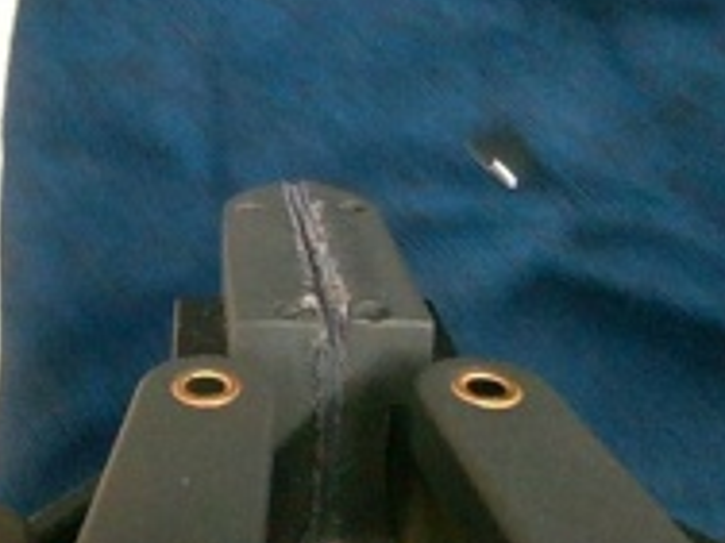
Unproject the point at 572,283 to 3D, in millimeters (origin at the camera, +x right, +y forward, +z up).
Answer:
(42, 185, -2)

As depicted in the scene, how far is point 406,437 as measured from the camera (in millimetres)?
79

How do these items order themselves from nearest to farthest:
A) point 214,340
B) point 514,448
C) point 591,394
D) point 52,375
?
point 514,448 < point 214,340 < point 52,375 < point 591,394

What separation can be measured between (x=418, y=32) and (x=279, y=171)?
0.05m

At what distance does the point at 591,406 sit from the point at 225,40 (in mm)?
108

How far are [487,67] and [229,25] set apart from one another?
0.195 ft

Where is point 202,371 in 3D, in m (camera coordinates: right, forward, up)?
(-0.014, 0.074, -0.009)

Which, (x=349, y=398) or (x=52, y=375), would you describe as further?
(x=52, y=375)

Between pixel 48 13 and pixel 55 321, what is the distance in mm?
69

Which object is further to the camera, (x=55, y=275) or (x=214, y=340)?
(x=55, y=275)

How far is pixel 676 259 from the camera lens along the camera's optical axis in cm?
19.2

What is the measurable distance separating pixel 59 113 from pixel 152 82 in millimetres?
21

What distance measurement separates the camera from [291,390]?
8.1 cm

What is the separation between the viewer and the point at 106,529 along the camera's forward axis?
5.6 cm

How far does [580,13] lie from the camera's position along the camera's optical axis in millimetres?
200

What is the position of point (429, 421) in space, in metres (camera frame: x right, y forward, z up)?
(0.005, 0.072, -0.012)

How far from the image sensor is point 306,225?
0.312 ft

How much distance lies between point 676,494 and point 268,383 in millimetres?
134

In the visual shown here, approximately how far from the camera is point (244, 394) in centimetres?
7.2

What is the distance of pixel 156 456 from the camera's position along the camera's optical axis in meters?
0.06

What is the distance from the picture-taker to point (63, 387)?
6.19 inches

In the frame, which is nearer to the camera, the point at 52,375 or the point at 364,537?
the point at 364,537

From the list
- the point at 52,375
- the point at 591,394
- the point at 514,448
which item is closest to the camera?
the point at 514,448
